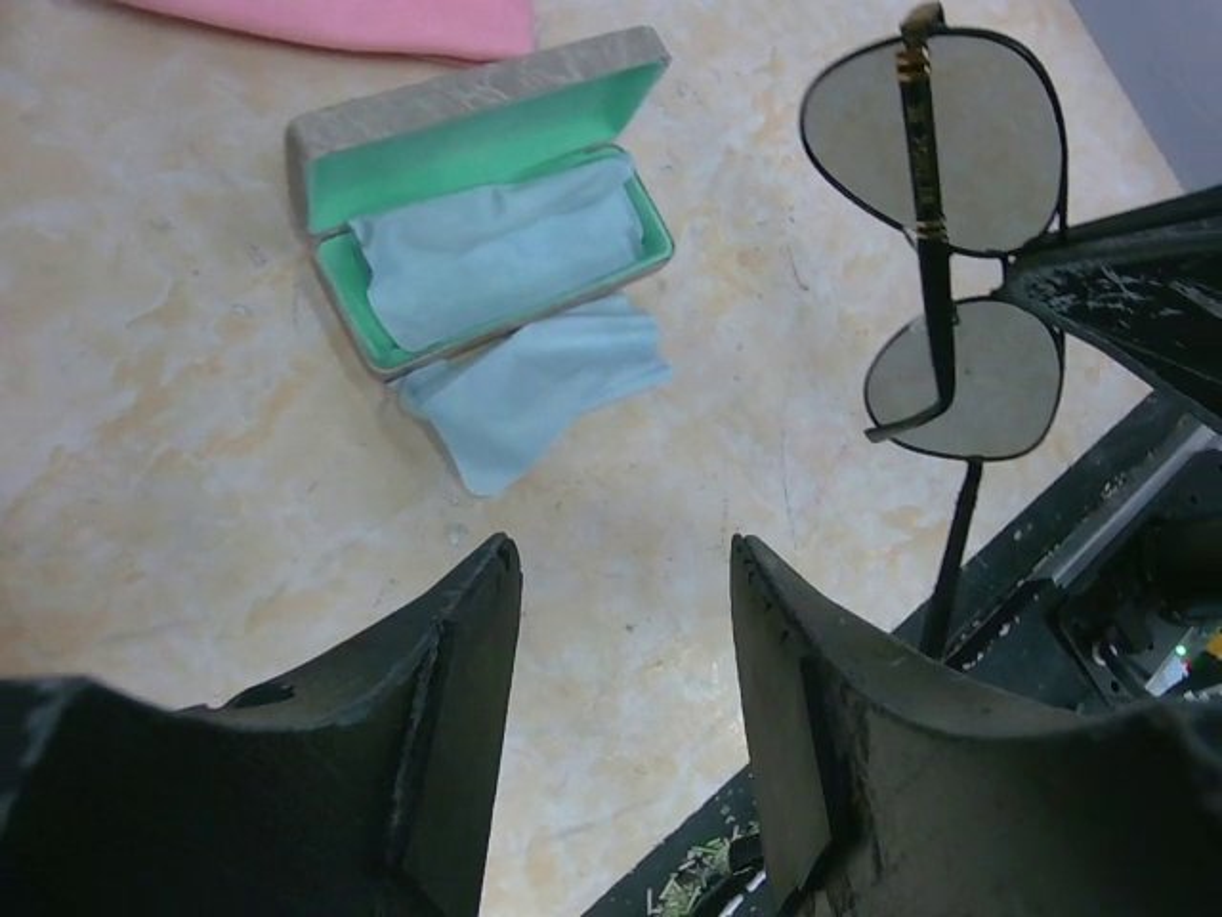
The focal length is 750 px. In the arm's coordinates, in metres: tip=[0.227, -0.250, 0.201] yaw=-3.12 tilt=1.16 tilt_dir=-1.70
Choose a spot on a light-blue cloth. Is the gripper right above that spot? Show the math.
Light-blue cloth: at (499, 409)
Going straight down, the gripper lands at: (489, 611)
Error right in the picture ≈ -0.002 m
Error up in the picture ≈ 0.086 m
Picture right, in the arm's axes = (cos(yaw), sin(yaw)) = (cos(-3.12), sin(-3.12)) = (-1.000, -0.022)
Picture up, in the arm's axes = (-sin(yaw), cos(yaw)) = (0.022, -1.000)
Move = error right × picture right + error up × picture up = -0.002 × (-1.000, -0.022) + 0.086 × (0.022, -1.000) = (0.004, -0.086) m
New position = tip + move = (0.227, -0.250) + (0.004, -0.086) = (0.231, -0.336) m
Length of the move = √(0.004² + (-0.086)²) = 0.086 m
Lined up (within 0.02 m)? 0.086 ≥ 0.02, so no
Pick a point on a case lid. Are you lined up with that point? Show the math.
Case lid: at (468, 128)
Going straight down, the gripper lands at: (489, 611)
Error right in the picture ≈ -0.029 m
Error up in the picture ≈ 0.177 m
Picture right, in the arm's axes = (cos(yaw), sin(yaw)) = (cos(-3.12), sin(-3.12)) = (-1.000, -0.022)
Picture up, in the arm's axes = (-sin(yaw), cos(yaw)) = (0.022, -1.000)
Move = error right × picture right + error up × picture up = -0.029 × (-1.000, -0.022) + 0.177 × (0.022, -1.000) = (0.033, -0.176) m
New position = tip + move = (0.227, -0.250) + (0.033, -0.176) = (0.260, -0.426) m
Length of the move = √(0.033² + (-0.176)²) = 0.179 m
Lined up (within 0.02 m)? 0.179 ≥ 0.02, so no
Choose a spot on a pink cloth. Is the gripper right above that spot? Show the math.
Pink cloth: at (468, 29)
Going straight down, the gripper lands at: (489, 611)
Error right in the picture ≈ -0.029 m
Error up in the picture ≈ 0.268 m
Picture right, in the arm's axes = (cos(yaw), sin(yaw)) = (cos(-3.12), sin(-3.12)) = (-1.000, -0.022)
Picture up, in the arm's axes = (-sin(yaw), cos(yaw)) = (0.022, -1.000)
Move = error right × picture right + error up × picture up = -0.029 × (-1.000, -0.022) + 0.268 × (0.022, -1.000) = (0.035, -0.267) m
New position = tip + move = (0.227, -0.250) + (0.035, -0.267) = (0.262, -0.517) m
Length of the move = √(0.035² + (-0.267)²) = 0.269 m
Lined up (within 0.02 m)? 0.269 ≥ 0.02, so no
